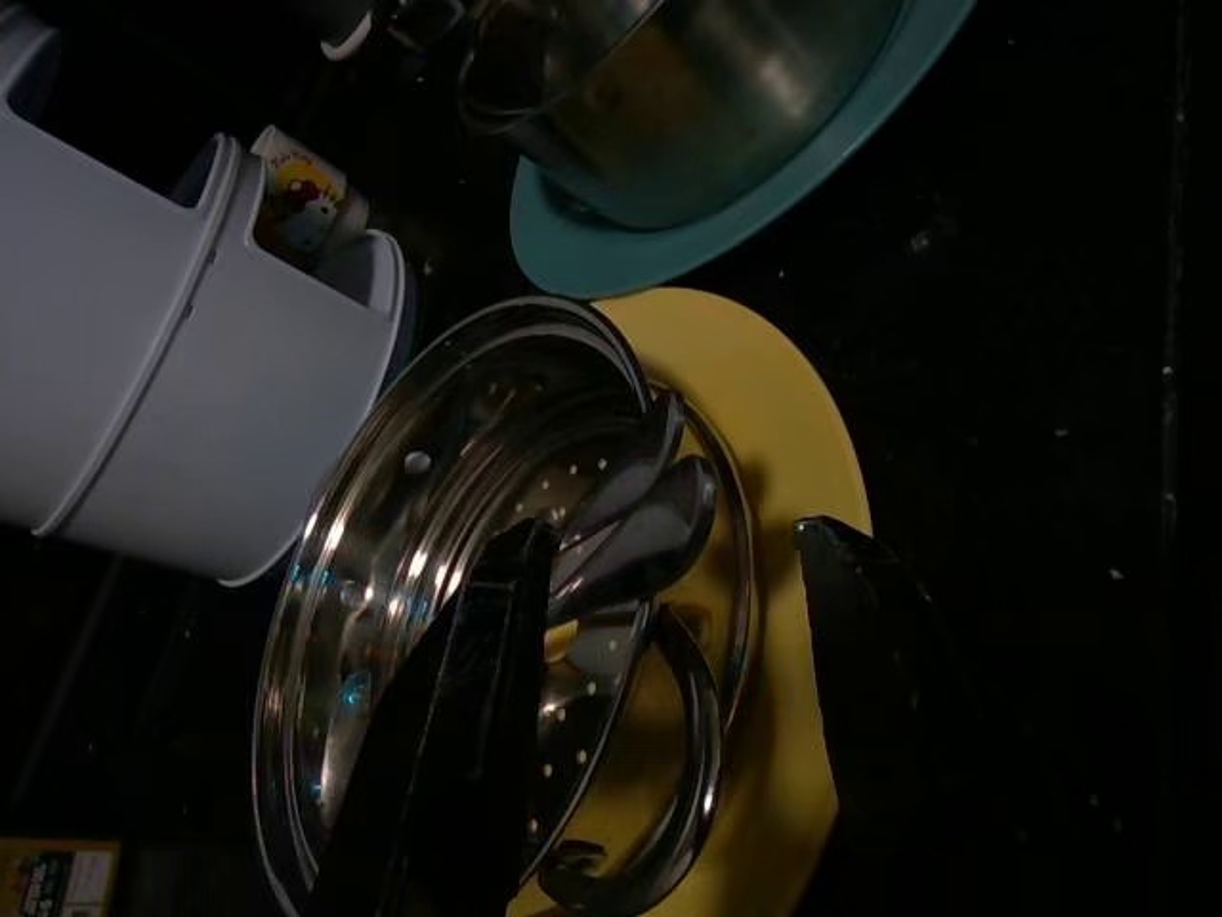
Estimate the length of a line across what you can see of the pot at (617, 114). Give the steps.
Real size: about 12.3 cm
Edge pixels: (464, 114), (829, 114)
Size in the image = 829 - 464 = 365 px
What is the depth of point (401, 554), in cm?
27.6
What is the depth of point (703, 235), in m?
0.249
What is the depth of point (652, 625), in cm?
16.2
